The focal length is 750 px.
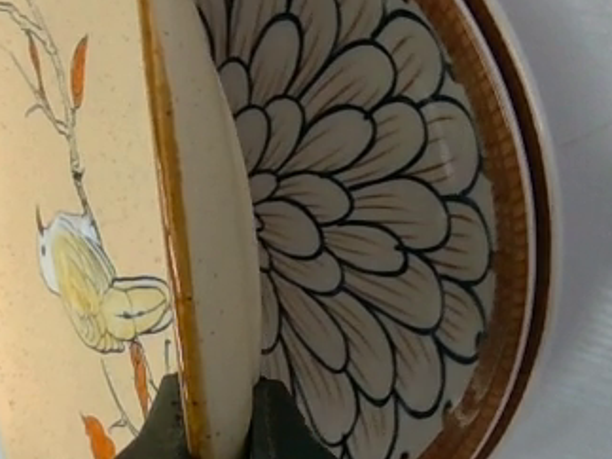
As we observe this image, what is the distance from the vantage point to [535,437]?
215 millimetres

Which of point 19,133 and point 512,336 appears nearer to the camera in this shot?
point 512,336

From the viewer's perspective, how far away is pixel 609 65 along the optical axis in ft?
0.60

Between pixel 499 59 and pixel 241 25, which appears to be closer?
pixel 499 59

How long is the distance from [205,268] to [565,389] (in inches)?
5.24

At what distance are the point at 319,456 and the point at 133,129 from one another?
8.9 centimetres

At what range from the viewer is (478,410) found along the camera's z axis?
6.95 inches

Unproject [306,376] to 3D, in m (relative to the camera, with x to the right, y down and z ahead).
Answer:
(0.000, 0.046, 0.230)

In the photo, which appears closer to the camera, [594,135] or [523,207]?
[523,207]

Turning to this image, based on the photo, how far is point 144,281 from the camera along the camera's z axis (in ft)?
0.54

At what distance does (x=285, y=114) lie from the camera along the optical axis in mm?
211

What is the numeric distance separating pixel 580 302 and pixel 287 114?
92 millimetres

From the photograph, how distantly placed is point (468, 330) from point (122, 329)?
82mm

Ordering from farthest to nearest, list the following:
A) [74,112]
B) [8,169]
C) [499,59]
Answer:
[8,169] > [74,112] > [499,59]

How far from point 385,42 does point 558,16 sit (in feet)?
0.14

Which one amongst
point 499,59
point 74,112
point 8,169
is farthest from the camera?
point 8,169

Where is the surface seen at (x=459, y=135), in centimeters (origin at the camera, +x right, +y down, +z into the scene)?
(3.4, -2.1, 17.2)

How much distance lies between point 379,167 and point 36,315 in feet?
0.34

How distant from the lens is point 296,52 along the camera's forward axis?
204 millimetres

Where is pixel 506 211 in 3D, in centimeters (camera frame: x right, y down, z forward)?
(4.1, -0.3, 16.0)

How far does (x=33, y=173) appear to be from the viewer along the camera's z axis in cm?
19.4

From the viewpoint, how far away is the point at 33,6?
177mm

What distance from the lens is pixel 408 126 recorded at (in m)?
0.19
